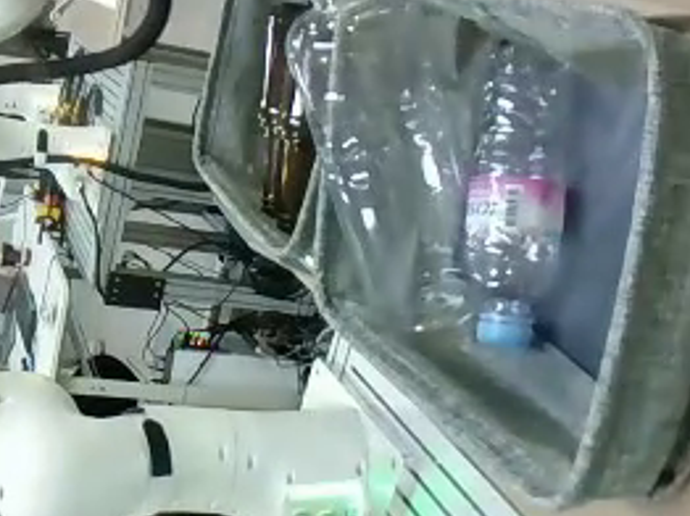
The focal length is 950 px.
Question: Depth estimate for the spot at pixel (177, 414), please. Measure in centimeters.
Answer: 92.6 centimeters

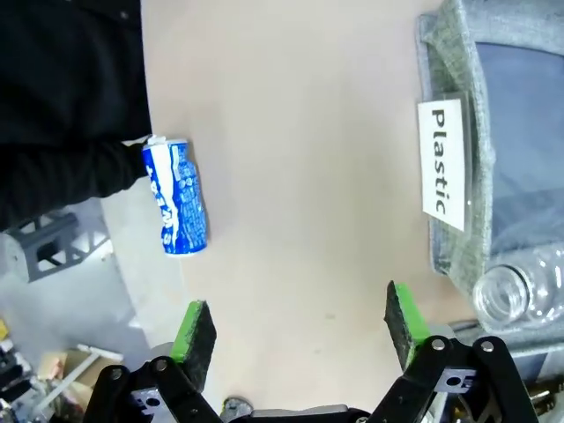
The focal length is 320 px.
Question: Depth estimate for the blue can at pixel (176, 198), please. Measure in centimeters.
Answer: 32.3 centimeters

